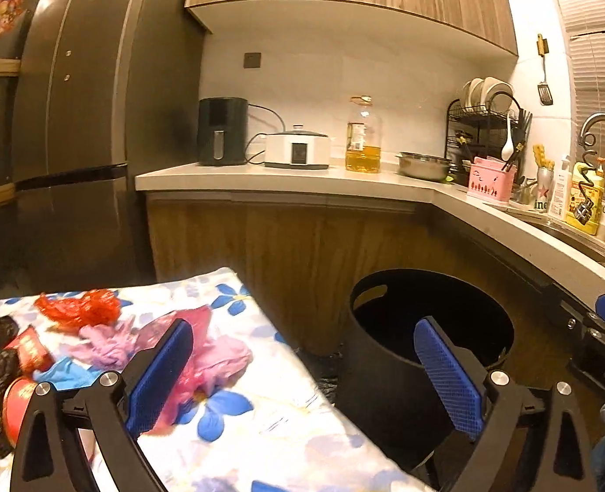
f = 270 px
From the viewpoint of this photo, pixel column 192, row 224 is 84.8 cm away.
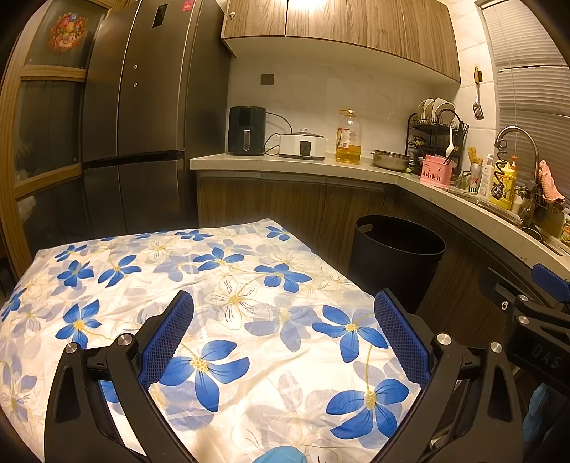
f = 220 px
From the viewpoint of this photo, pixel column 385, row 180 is 93.1 cm away.
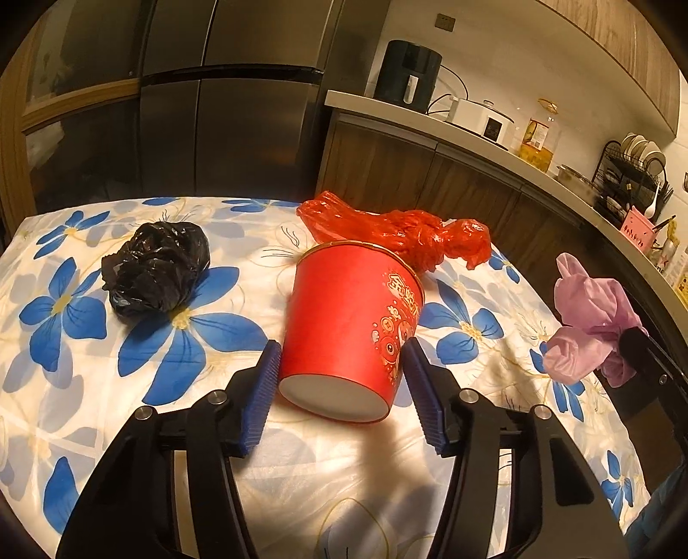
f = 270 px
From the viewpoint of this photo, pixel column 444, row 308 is 21.7 cm away.
